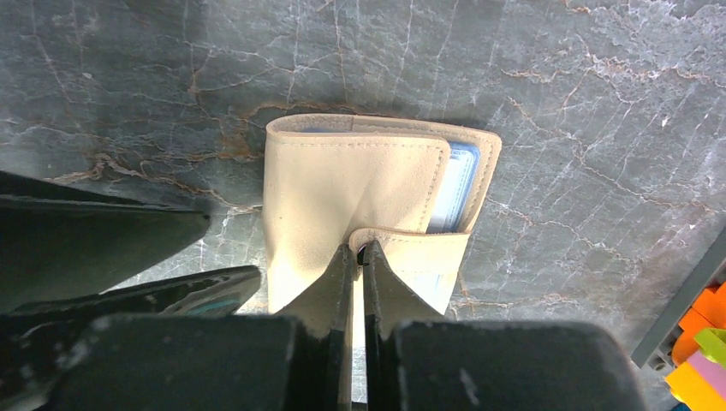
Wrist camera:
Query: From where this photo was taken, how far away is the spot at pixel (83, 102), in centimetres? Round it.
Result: 12 cm
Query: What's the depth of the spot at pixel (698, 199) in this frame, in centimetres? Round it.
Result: 19 cm
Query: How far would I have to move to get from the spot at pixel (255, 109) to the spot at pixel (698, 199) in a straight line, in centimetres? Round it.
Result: 22 cm
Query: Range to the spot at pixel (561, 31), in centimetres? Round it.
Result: 13 cm
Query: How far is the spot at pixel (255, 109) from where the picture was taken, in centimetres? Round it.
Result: 13 cm
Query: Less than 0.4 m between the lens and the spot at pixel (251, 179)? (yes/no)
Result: yes
